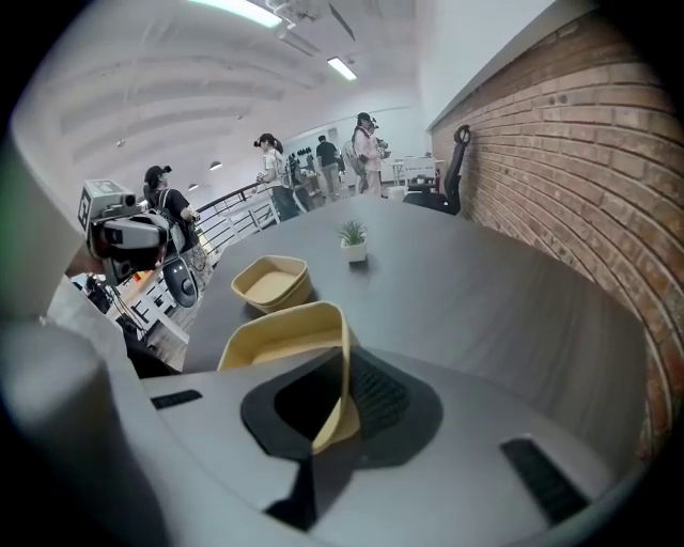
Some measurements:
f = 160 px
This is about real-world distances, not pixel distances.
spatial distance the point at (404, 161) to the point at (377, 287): 1.952 meters
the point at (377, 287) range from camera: 0.285 meters
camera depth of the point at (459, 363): 0.153 meters
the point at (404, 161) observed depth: 1.619 meters
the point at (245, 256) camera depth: 0.532 meters
